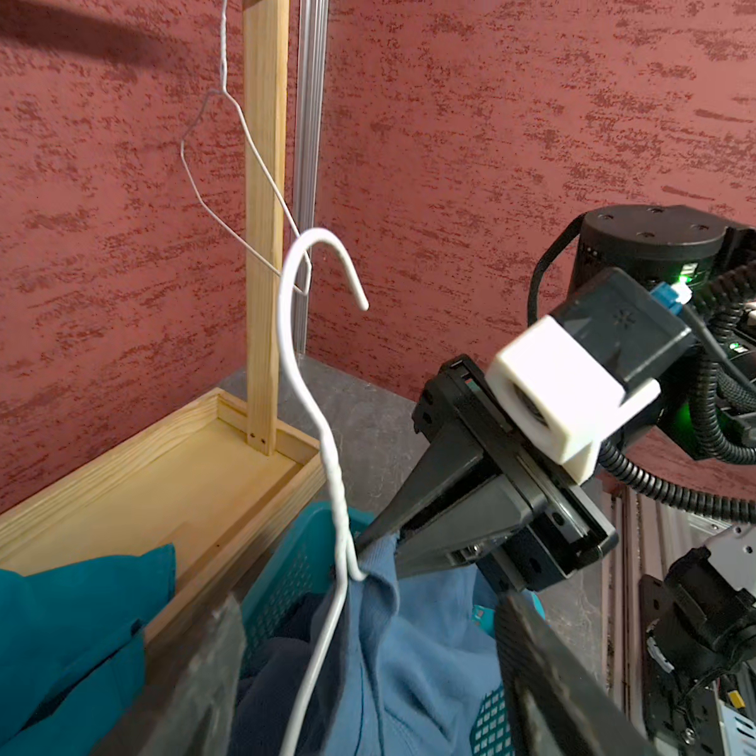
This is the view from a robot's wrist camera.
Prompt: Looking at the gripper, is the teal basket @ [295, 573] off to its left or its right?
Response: left

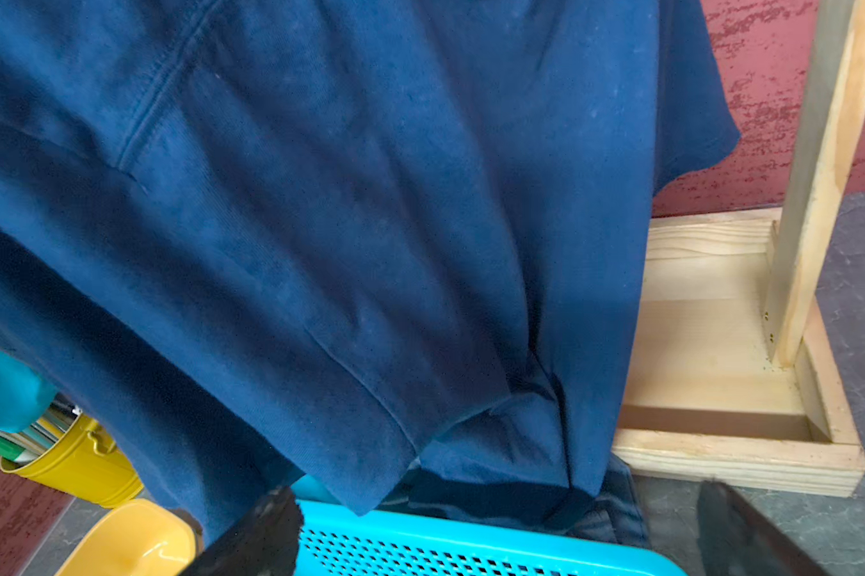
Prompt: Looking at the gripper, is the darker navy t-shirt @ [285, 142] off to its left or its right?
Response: left

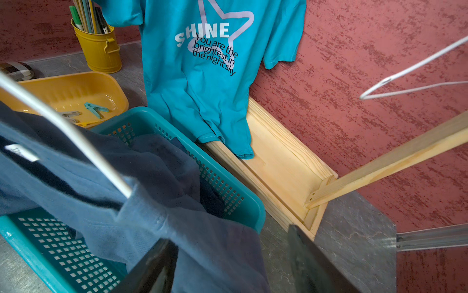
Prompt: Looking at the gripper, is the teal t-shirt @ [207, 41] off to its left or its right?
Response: left

